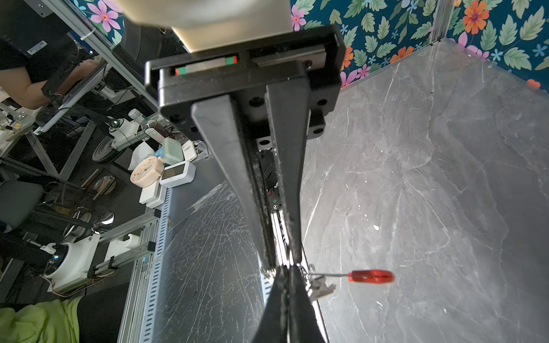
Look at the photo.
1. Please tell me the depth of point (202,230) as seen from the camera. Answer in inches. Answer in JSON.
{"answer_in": 25.2}
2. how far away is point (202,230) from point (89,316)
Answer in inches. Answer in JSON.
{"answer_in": 18.3}
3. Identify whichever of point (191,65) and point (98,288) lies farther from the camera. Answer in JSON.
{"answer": "point (98,288)"}
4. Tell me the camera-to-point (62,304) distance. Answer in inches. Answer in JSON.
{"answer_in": 27.7}
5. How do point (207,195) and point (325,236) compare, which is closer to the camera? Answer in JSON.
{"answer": "point (325,236)"}
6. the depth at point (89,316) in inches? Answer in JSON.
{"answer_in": 25.3}
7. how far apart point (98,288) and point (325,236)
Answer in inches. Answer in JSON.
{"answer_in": 32.9}
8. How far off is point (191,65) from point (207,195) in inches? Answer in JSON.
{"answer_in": 26.8}
